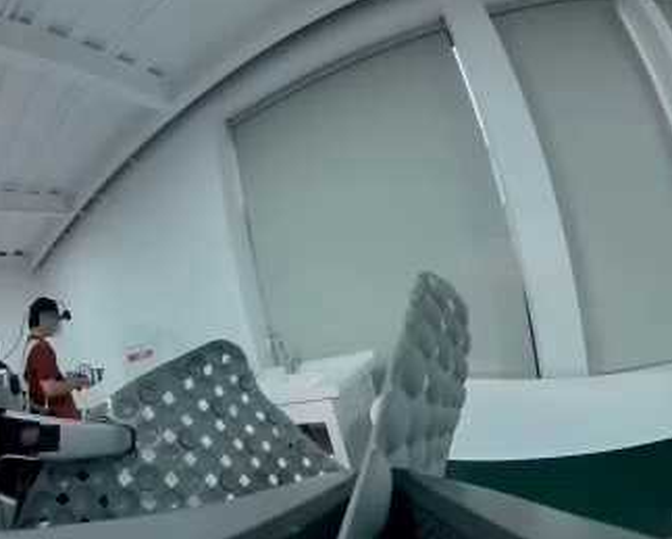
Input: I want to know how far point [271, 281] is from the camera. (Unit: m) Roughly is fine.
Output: 2.0 meters
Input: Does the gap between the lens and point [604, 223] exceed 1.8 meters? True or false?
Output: false
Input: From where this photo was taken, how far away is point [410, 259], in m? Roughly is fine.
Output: 1.6 meters
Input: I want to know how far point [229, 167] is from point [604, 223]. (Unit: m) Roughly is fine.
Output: 2.3 meters
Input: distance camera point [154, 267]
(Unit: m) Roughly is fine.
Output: 2.4 meters
